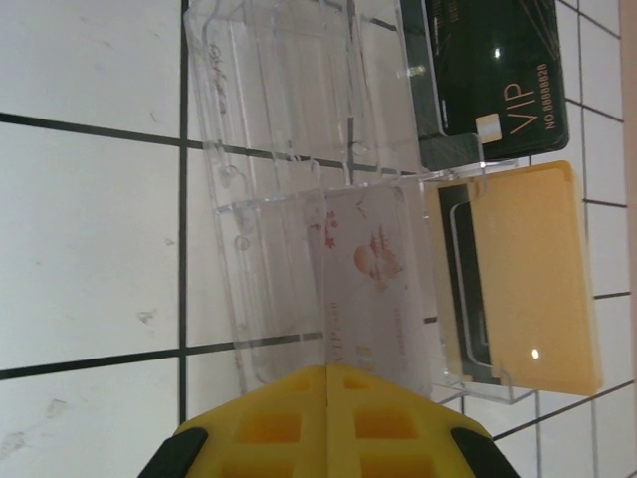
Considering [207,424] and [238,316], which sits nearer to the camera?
[207,424]

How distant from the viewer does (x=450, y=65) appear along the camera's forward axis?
6.41 inches

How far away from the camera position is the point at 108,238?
16.9cm

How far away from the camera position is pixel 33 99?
15.6cm

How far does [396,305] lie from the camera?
160 millimetres

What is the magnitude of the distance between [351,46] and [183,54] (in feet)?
0.35

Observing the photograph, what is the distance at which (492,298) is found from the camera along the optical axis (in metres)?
0.17

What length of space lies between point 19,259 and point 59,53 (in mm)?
86

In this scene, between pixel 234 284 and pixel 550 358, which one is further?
pixel 234 284

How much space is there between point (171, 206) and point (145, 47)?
74 millimetres

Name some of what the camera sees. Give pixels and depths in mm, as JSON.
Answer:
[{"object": "white tiled table", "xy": [91, 250], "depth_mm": 165}, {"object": "black card", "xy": [493, 70], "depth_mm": 156}, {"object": "gold card", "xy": [532, 279], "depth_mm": 156}, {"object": "pale card", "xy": [368, 269], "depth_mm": 168}, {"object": "card holder", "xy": [289, 148], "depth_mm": 217}]

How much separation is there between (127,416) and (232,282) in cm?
7.4

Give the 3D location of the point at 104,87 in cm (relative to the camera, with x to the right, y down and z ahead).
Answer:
(-9.3, -6.8, 17.0)

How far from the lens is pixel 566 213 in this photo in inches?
5.83

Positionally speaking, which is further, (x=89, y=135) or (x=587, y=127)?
(x=587, y=127)

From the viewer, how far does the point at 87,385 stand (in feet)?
0.53

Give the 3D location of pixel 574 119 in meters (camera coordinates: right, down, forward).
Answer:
(0.259, -0.125, 0.393)

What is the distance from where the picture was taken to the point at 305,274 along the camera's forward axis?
0.679 ft
